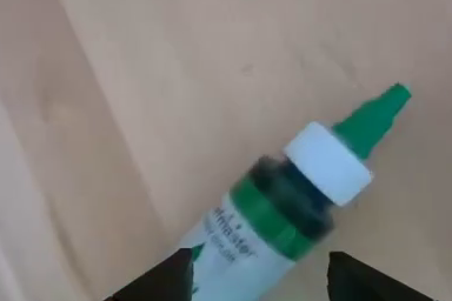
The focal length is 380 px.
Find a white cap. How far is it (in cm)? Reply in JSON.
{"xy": [320, 155], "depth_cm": 11.3}
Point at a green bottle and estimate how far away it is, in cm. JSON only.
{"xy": [268, 223], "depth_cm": 11.5}
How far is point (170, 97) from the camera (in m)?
0.152
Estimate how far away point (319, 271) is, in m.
0.147
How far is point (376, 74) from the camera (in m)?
0.132
